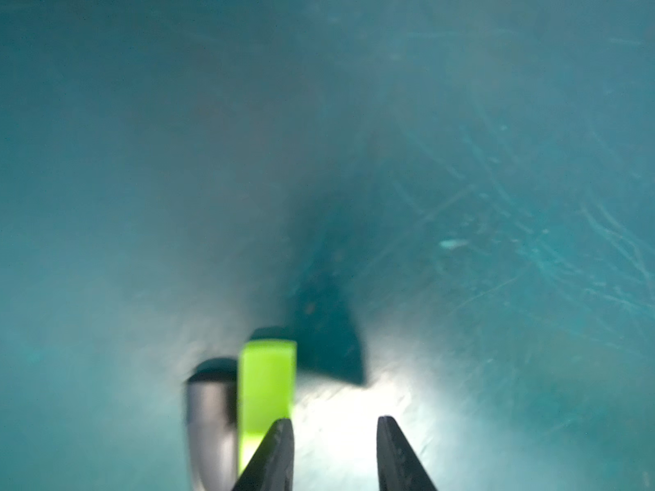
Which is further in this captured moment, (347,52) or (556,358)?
(556,358)

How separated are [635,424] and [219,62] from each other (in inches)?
8.62

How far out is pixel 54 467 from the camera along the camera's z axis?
104 millimetres

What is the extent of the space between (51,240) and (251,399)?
81mm

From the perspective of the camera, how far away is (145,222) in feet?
0.301

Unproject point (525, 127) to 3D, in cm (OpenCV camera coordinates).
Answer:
(6.9, -3.8, 9.4)

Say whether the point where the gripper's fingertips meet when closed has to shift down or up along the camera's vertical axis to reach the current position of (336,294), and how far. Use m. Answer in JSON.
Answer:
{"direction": "up", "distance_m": 0.037}

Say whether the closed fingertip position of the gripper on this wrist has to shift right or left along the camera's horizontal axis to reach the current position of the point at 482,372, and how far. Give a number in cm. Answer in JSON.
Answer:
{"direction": "right", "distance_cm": 6.0}

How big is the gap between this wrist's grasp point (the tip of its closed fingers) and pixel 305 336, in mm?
27

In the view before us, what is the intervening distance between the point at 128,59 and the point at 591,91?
0.491 ft

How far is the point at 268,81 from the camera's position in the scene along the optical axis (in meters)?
0.087

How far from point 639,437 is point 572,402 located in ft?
0.142

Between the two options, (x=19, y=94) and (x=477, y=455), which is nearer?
(x=19, y=94)

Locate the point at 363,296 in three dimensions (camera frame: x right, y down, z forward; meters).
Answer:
(0.013, 0.018, 0.100)

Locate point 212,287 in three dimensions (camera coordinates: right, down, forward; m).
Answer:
(-0.040, 0.014, 0.096)

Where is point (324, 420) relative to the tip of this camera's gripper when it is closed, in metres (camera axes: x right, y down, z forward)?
(-0.005, 0.011, 0.014)

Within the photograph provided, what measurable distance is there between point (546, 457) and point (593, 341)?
0.055 meters

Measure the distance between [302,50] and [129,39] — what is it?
4.9cm

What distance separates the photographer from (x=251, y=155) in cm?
9.1

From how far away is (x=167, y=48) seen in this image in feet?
0.278

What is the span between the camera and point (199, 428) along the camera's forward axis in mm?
99

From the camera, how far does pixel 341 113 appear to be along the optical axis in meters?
0.090

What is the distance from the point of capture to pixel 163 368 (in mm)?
100

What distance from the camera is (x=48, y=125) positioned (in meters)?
0.086
